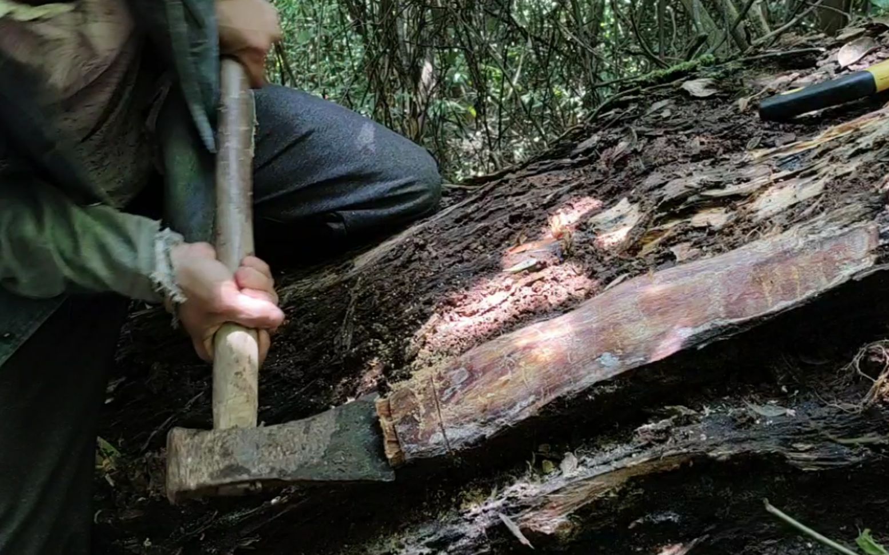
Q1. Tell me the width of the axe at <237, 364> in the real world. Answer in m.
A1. 0.180 m

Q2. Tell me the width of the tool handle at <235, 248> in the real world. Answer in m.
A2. 0.033 m

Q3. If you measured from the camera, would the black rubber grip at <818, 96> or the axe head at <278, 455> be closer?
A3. the axe head

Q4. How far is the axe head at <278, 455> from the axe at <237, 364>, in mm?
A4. 96 mm

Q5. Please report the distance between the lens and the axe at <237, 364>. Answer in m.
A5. 1.001 m

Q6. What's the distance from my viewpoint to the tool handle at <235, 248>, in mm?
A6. 1056 mm

